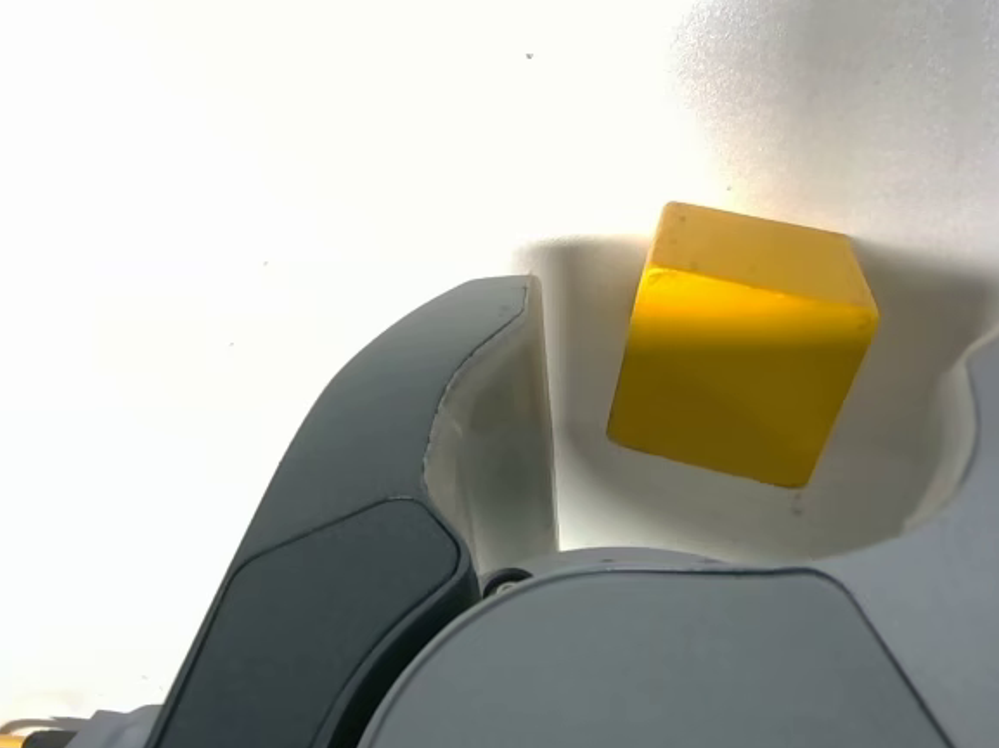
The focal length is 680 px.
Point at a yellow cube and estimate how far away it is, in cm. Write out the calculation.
Pixel: (755, 310)
Edge pixels: (631, 315), (857, 372)
Size in pixels = √((857 - 631)² + (372 - 315)²) = 233 px
Actual size ≈ 4.0 cm
Depth = focal length × actual size / size in pixels = 680 × 4.0 / 233 = 11.7 cm
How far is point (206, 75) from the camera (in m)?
0.164
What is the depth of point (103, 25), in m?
0.164
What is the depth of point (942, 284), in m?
0.144
